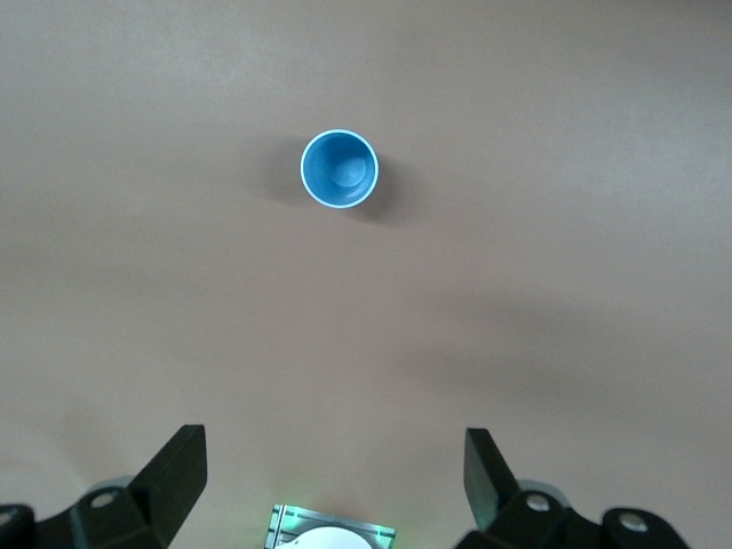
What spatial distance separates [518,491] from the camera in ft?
0.37

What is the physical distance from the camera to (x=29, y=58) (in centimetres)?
52.8

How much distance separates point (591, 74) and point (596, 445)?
50.0 centimetres

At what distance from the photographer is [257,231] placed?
57.4cm

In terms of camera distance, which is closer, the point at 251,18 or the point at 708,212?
the point at 251,18

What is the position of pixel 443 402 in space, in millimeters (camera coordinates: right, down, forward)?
(105, 178, 625)

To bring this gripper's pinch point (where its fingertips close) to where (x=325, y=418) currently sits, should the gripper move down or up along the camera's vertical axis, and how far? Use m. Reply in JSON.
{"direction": "down", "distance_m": 0.145}

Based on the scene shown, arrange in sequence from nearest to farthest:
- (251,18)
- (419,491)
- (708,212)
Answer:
(251,18)
(708,212)
(419,491)

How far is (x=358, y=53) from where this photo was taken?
0.52m

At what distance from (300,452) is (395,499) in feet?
0.53

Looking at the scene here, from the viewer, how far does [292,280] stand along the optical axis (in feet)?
1.93

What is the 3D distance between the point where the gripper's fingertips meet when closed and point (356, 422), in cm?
49.8

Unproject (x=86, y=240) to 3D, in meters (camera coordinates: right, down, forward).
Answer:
(-0.375, -0.047, 0.582)

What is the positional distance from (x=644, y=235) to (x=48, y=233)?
77.6 centimetres

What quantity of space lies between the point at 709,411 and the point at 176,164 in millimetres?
794

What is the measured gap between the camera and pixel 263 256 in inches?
22.90

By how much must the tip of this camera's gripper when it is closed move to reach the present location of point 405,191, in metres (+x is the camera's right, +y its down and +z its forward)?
(0.057, -0.166, 0.392)

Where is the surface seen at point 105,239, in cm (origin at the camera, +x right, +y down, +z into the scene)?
(-34.8, -4.9, 58.2)

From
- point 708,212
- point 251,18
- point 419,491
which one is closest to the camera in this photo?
point 251,18

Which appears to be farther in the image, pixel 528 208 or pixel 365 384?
pixel 365 384

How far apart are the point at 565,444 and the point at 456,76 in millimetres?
525

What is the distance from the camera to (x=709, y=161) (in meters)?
0.53

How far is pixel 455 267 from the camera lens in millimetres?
577

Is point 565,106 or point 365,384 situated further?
point 365,384

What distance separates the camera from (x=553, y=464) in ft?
2.11

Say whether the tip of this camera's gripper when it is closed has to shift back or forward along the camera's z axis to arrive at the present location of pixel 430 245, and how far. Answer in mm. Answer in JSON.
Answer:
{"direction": "forward", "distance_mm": 407}

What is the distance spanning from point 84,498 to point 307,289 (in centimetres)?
48.8
